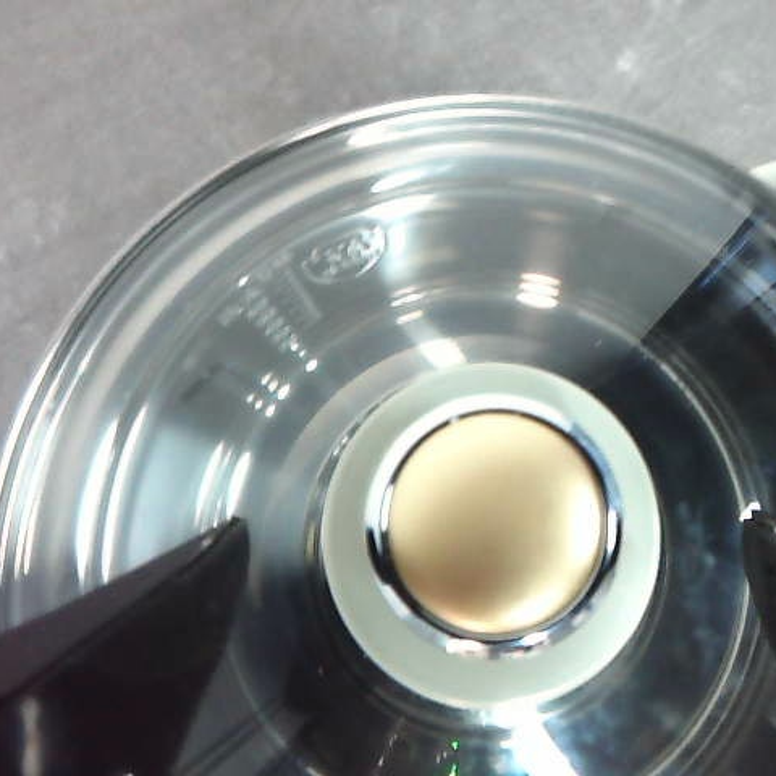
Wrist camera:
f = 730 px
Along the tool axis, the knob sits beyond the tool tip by 8 millimetres.
